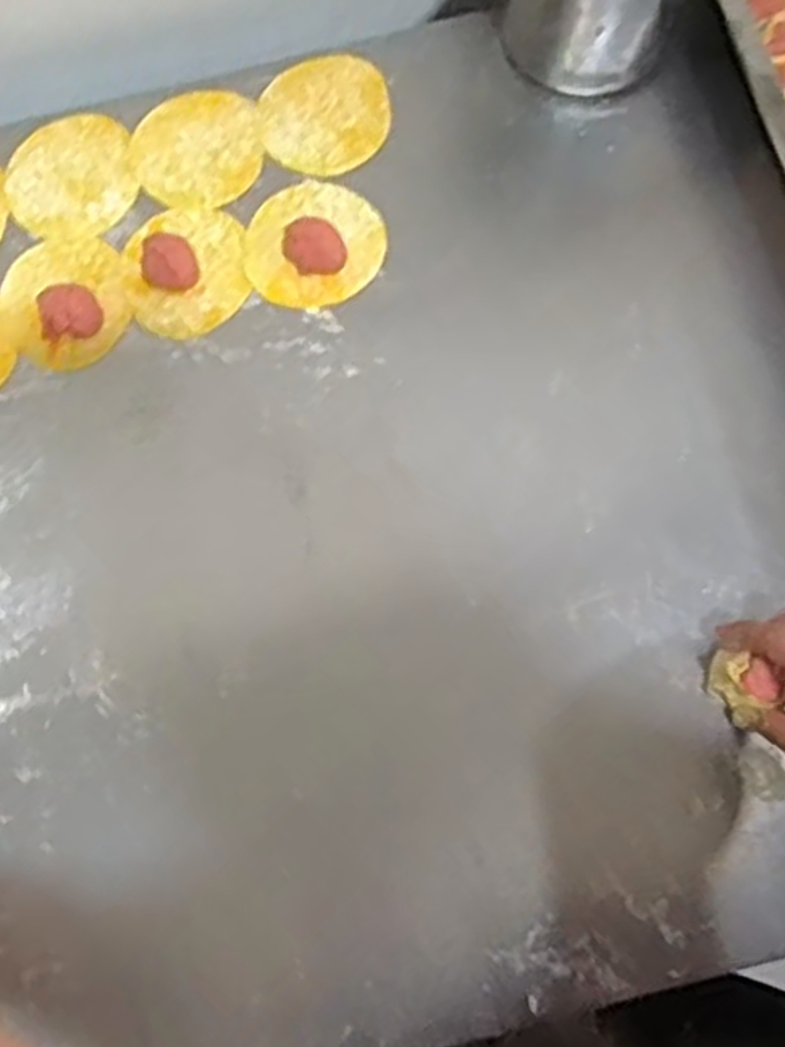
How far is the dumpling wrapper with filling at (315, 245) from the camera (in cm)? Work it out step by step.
Opposite edges: (244, 245), (387, 245)
Real size ≈ 8.8 cm
Apparent size = 387 - 244 = 143 px
Focal length ≈ 970 px
Depth = focal length · real size / apparent size = 970 · 8.8 / 143 = 59.7 cm
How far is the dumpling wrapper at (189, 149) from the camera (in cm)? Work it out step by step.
Opposite edges: (131, 150), (264, 150)
Real size ≈ 8.6 cm
Apparent size = 264 - 131 = 133 px
Depth = focal length · real size / apparent size = 970 · 8.6 / 133 = 62.7 cm
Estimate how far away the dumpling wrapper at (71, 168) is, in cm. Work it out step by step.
Opposite edges: (5, 183), (138, 183)
Real size ≈ 8.6 cm
Apparent size = 138 - 5 = 133 px
Depth = focal length · real size / apparent size = 970 · 8.6 / 133 = 62.7 cm
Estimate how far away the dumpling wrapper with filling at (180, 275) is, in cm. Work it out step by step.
Opposite edges: (188, 209), (188, 340)
Real size ≈ 8.0 cm
Apparent size = 340 - 209 = 131 px
Depth = focal length · real size / apparent size = 970 · 8.0 / 131 = 59.2 cm
